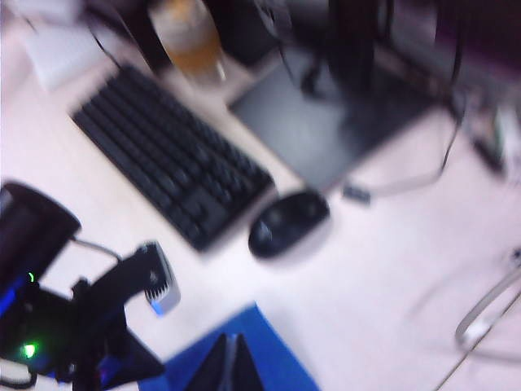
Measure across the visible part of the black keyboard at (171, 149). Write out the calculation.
True span ≈ 13.0 cm
Opposite edges: (135, 185), (201, 121)
Span in pixels = √((201 − 135)² + (185 − 121)²) = 92 px
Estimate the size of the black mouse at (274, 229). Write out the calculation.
True span ≈ 10.9 cm
Opposite edges: (250, 249), (320, 195)
Span in pixels = √((320 − 250)² + (249 − 195)²) = 88 px
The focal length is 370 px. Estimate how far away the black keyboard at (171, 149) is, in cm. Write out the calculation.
Depth = focal length × true span ÷ span in pixels = 370 × 13.0 ÷ 92 = 52.3 cm
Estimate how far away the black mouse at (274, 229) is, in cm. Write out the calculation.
Depth = focal length × true span ÷ span in pixels = 370 × 10.9 ÷ 88 = 45.8 cm
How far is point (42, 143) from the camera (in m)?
0.643
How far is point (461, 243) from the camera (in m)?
0.418
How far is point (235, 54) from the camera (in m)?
0.646
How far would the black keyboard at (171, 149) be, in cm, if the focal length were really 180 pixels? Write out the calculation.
Depth = focal length × true span ÷ span in pixels = 180 × 13.0 ÷ 92 = 25.4 cm
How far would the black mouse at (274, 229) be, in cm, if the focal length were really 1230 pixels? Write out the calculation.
Depth = focal length × true span ÷ span in pixels = 1230 × 10.9 ÷ 88 = 152.4 cm
